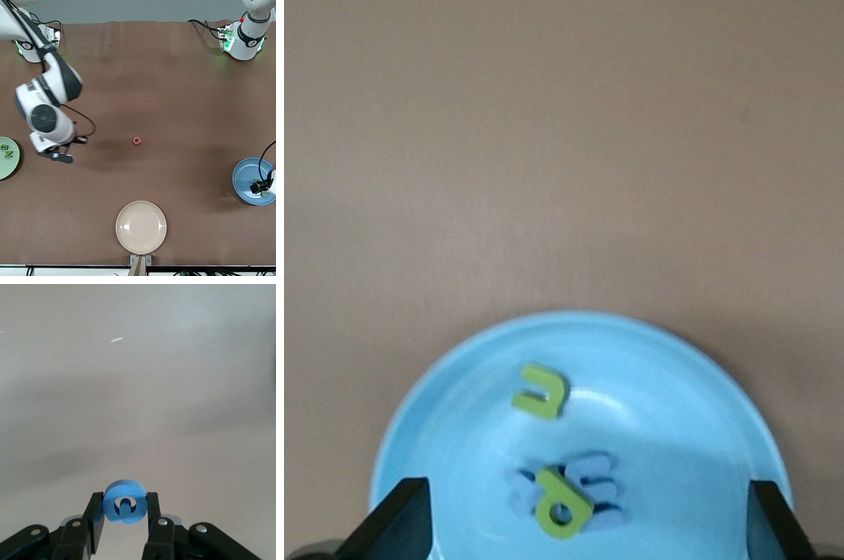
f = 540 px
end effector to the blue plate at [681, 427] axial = 96 mm
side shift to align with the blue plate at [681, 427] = 39 mm right
